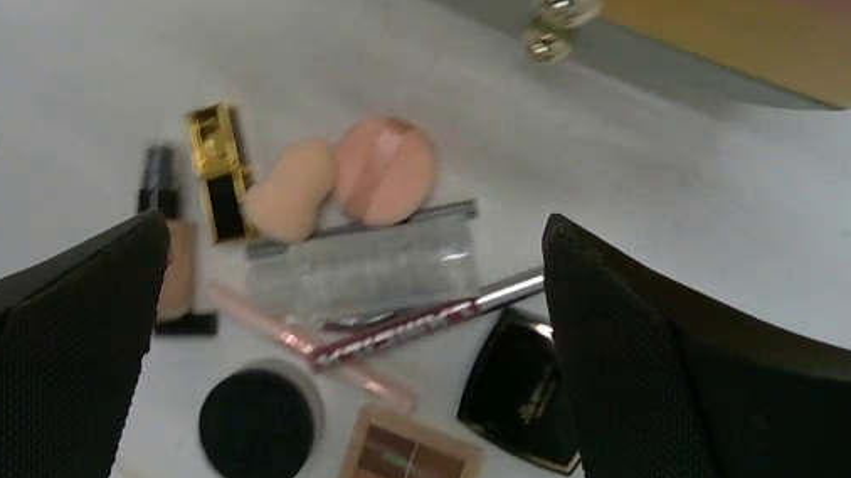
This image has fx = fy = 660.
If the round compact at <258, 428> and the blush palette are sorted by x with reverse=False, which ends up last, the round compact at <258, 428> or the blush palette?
the blush palette

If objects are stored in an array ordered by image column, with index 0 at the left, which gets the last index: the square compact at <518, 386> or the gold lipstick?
the square compact

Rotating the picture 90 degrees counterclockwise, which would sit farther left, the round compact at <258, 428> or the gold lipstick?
the gold lipstick

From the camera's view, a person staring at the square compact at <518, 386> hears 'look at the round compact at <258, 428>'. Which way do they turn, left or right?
left

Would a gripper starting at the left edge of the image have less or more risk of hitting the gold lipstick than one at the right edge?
more

